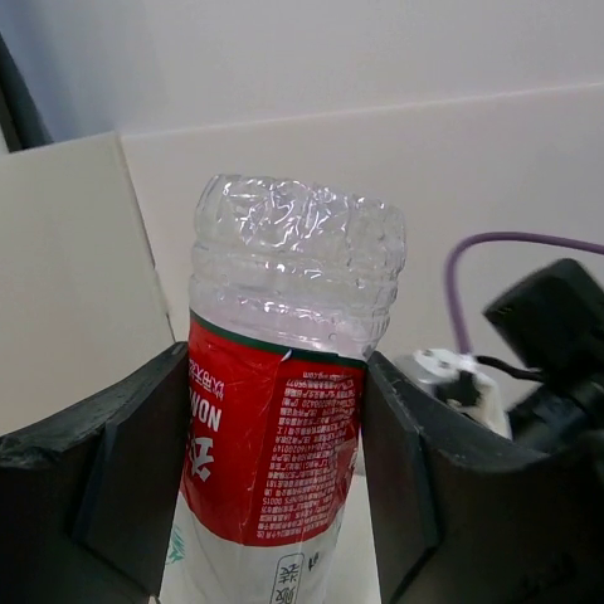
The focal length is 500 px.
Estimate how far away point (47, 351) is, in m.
0.62
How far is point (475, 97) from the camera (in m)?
0.53
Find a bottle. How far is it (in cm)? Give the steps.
Position in the image: (297, 261)
Edges: (190, 387), (359, 401)
Size in the image = sqrt((359 - 190)**2 + (401 - 387)**2) = 170 px
Physical size ~ 4.3 cm
Depth = focal length * physical size / size in the image = 500 * 4.3 / 170 = 12.6 cm
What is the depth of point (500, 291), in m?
0.60
